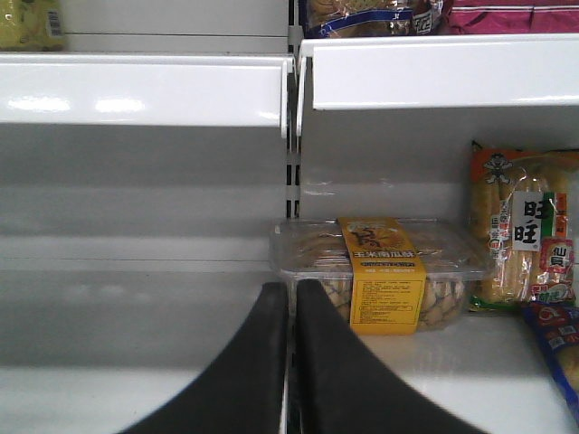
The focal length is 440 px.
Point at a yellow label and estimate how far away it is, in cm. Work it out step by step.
Position in the image: (386, 264)
Endpoints: (353, 278), (424, 270)
Size in pixels = sqrt((424 - 353)^2 + (278 - 270)^2) = 71 px
Physical size ≈ 7.3 cm
Depth = focal length * physical size / size in pixels = 440 * 7.3 / 71 = 45.2 cm
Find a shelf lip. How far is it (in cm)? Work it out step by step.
Position in the image: (47, 88)
Endpoints: (145, 124), (146, 54)
Size in pixels = sqrt((146 - 145)^2 + (124 - 54)^2) = 70 px
Physical size ≈ 3.3 cm
Depth = focal length * physical size / size in pixels = 440 * 3.3 / 70 = 20.7 cm
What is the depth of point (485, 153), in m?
0.547
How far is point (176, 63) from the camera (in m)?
0.210
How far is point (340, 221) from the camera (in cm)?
58.3
